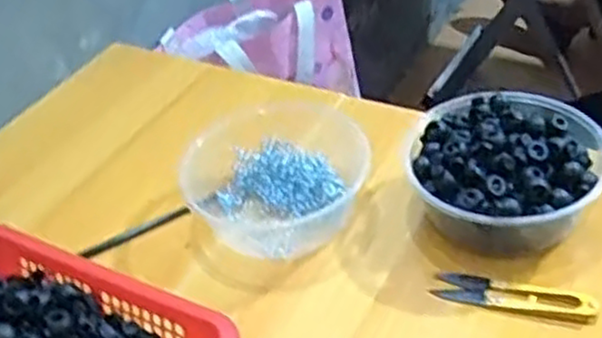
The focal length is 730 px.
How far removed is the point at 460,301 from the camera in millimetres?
491

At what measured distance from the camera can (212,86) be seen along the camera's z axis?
0.738m

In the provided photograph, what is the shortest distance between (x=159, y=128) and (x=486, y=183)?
0.366 meters

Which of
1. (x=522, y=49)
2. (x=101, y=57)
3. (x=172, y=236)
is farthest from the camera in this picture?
(x=522, y=49)

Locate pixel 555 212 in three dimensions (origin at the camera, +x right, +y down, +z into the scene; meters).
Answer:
(0.166, 0.028, 0.474)

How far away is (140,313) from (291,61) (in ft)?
1.541

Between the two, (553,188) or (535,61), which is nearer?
(553,188)

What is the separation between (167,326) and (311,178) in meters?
0.188

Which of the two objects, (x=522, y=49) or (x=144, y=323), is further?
(x=522, y=49)

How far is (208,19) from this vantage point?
90.4 cm

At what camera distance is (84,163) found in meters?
0.730

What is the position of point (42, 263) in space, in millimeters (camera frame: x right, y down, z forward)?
(-169, 61, 474)

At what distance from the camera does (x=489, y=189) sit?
491 millimetres

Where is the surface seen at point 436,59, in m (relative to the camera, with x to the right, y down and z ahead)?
(0.300, -0.243, 1.612)

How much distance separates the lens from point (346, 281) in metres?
0.515

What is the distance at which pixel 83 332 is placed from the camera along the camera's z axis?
1.431 feet

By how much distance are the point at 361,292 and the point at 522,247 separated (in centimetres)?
12.0

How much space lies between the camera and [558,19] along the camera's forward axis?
151.7 centimetres

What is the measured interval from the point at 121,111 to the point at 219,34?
16.1cm

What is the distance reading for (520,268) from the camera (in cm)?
50.7

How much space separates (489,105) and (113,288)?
309 mm

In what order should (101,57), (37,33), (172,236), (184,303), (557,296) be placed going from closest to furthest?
(184,303)
(557,296)
(172,236)
(37,33)
(101,57)

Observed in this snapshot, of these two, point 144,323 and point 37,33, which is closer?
point 144,323
